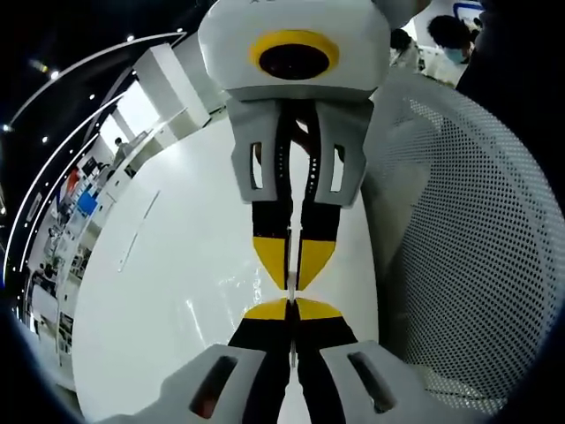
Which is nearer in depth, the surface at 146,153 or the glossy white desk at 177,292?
glossy white desk at 177,292
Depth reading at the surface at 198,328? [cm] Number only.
20.2
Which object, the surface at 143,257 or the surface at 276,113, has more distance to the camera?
surface at 143,257
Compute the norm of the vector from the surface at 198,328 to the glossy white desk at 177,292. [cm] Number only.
8.1
